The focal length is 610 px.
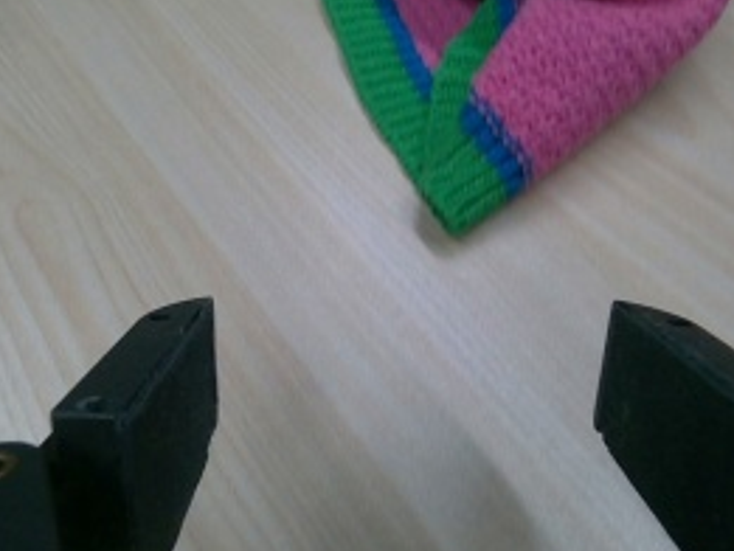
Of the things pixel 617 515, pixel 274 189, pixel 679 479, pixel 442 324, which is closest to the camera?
pixel 679 479

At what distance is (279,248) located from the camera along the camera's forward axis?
15.9 cm

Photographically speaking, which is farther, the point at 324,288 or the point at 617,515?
the point at 324,288

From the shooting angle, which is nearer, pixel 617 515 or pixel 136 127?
pixel 617 515

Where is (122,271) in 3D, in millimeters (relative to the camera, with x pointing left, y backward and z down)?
(63, -155, -1)

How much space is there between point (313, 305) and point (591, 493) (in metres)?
0.075

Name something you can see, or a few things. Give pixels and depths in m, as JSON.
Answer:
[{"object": "cloth", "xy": [538, 68], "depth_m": 0.154}]

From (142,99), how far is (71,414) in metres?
0.147

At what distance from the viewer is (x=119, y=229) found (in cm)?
16.2

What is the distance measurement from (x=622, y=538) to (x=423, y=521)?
0.040 m

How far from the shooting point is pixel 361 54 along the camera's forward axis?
19.3cm

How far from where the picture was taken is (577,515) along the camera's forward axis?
12.5 centimetres

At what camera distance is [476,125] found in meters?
0.155

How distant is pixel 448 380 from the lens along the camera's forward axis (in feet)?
0.461

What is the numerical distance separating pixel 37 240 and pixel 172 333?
100mm

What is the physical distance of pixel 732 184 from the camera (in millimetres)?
171

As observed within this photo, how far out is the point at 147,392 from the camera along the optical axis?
6.8 centimetres

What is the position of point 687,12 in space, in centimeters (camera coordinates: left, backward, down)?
(-8.6, -16.7, -7.0)
